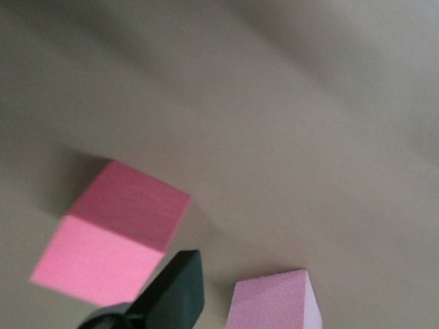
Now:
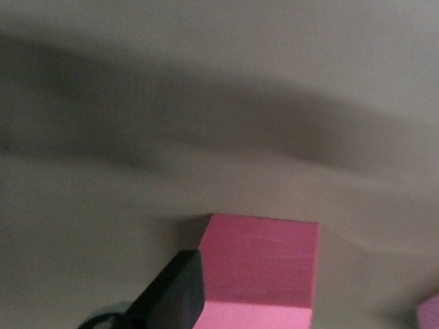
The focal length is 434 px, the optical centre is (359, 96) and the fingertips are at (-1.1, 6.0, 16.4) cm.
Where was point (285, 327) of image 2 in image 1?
[136, 261]
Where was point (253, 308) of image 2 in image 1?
[118, 239]
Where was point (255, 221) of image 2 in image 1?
[142, 177]
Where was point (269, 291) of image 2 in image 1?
[137, 232]
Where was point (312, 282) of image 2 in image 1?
[170, 236]
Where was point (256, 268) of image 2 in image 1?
[134, 213]
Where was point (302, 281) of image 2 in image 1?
[163, 233]
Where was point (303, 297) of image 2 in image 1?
[160, 244]
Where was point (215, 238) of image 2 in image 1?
[109, 179]
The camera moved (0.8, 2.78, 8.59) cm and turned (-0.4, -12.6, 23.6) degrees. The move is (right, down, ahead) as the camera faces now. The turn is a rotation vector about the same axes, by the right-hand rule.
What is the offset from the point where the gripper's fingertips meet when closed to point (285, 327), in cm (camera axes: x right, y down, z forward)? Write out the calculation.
Match in image 1: (136, 261)
Lens distortion: small
Without the rotation = (136, 261) rotated by (0.4, 12.6, -23.6) degrees = (320, 299)
Shift in x = 320 - 285 = 35 px
Pixels from centre = 320 - 359 = -39 px
Depth = (focal length × move right - pixels from centre × move ahead) / shift = (434 × 0.8 - (-39) × 8.59) / 35 = (347.2 - (-335.01)) / 35 = 682.21 / 35 = 19.5 cm
Right of the camera = (x - centre x) × depth / focal length = (285 - 359) × 19.5 / 434 = -3.3 cm
Down from the camera = (y - centre y) × depth / focal length = (327 - 96) × 19.5 / 434 = 10.4 cm
Offset = (right, down, depth) - fingertips = (-3.3, 10.4, 19.5) - (-1.1, 6.0, 16.4) = (-2.2, 4.4, 3.1) cm
Between the fingers? no
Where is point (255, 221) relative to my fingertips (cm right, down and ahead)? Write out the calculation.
Match in image 1: (142, 177)
Lens distortion: small
Without the rotation = (142, 177) rotated by (0.4, 12.6, -23.6) degrees = (294, 224)
Shift in x = 294 - 255 = 39 px
Pixels from centre = 294 - 359 = -65 px
Depth = (focal length × move right - pixels from centre × move ahead) / shift = (434 × 0.8 - (-65) × 8.59) / 39 = (347.2 - (-558.35)) / 39 = 905.55 / 39 = 23.2 cm
Right of the camera = (x - centre x) × depth / focal length = (255 - 359) × 23.2 / 434 = -5.6 cm
Down from the camera = (y - centre y) × depth / focal length = (221 - 96) × 23.2 / 434 = 6.7 cm
Offset = (right, down, depth) - fingertips = (-5.6, 6.7, 23.2) - (-1.1, 6.0, 16.4) = (-4.5, 0.7, 6.8) cm
Between the fingers? no
